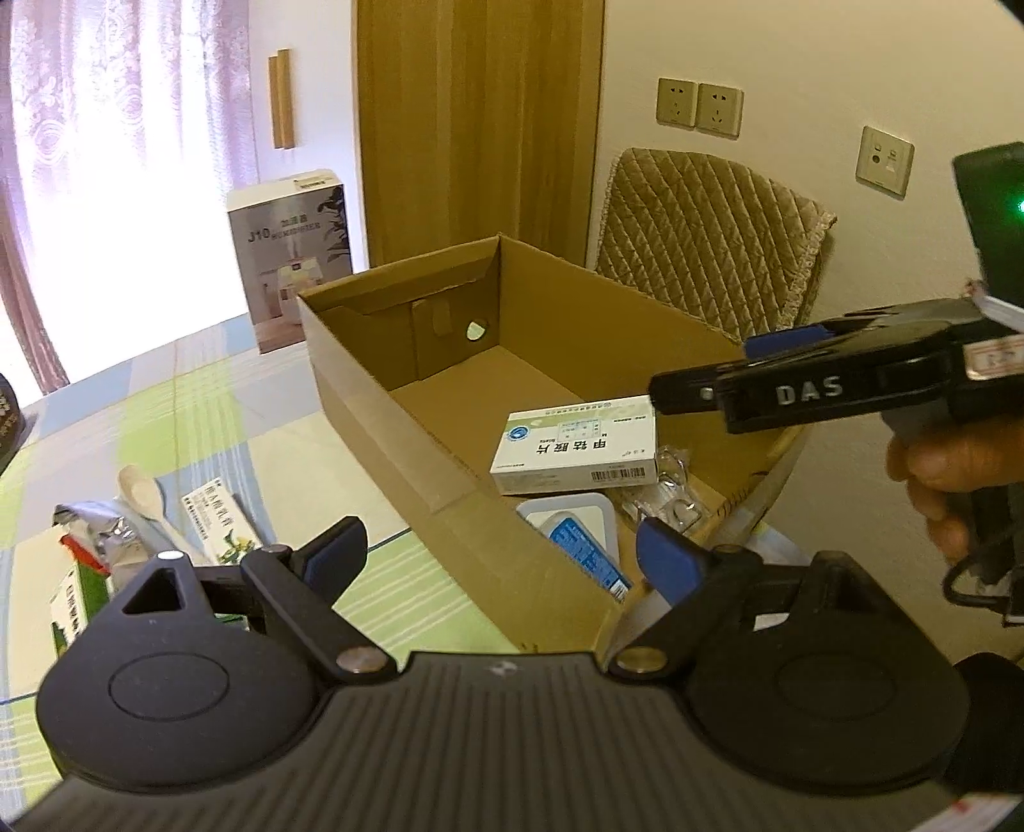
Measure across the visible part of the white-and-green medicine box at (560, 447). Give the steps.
Actual span ≈ 12.1 cm
Endpoints: (495, 454), (657, 439)
Span in the image = √((657 - 495)² + (454 - 439)²) = 163 px
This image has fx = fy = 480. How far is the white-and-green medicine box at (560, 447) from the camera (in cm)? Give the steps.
Distance from the camera = focal length × actual span / span in the image = 480 × 12.1 / 163 = 35.6 cm
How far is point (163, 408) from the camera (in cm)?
43.4
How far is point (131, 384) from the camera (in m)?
0.466
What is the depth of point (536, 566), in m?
0.189
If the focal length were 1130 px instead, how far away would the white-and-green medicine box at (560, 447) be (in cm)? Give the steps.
Distance from the camera = focal length × actual span / span in the image = 1130 × 12.1 / 163 = 83.9 cm
